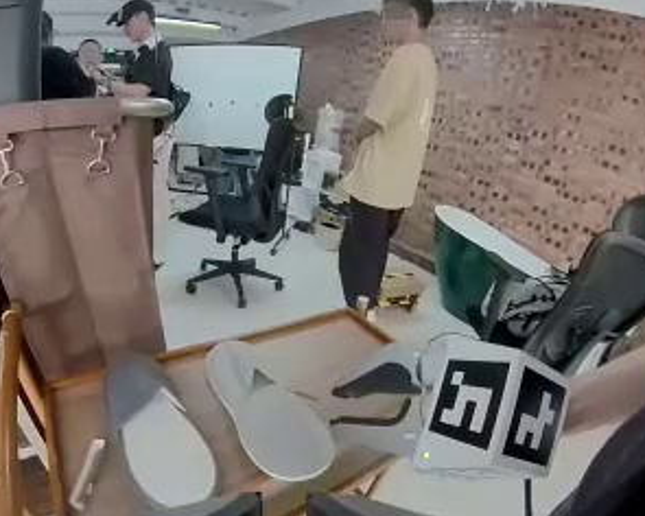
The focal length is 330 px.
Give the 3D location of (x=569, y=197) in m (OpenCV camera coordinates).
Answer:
(1.826, -0.524, 2.241)

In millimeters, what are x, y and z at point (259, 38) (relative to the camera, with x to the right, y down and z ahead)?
(-899, -3451, 4851)

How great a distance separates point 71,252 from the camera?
1.383 ft

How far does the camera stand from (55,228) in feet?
1.292

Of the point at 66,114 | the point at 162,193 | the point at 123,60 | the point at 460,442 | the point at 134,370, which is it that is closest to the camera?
the point at 460,442

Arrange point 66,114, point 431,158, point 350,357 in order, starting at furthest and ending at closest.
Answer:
point 431,158, point 350,357, point 66,114

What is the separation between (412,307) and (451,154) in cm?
154.4

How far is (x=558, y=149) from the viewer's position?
2.269 meters

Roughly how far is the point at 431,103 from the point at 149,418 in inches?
63.78

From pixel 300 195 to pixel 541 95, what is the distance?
2.470 metres

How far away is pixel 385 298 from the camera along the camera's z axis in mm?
2141

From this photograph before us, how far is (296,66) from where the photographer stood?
263.5 cm

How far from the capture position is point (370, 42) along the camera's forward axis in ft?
11.218

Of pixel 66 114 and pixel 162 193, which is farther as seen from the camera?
pixel 162 193

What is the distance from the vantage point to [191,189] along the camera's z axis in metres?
3.096

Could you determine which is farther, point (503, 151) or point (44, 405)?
point (503, 151)

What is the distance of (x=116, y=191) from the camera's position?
431 millimetres

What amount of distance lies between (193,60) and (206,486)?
323.9 cm

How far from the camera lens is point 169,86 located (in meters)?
1.972

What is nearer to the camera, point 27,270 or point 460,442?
point 460,442

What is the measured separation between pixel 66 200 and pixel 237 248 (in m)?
1.612

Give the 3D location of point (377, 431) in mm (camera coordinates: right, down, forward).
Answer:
(49, 145, 253)

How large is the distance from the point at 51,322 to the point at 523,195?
9.738 feet
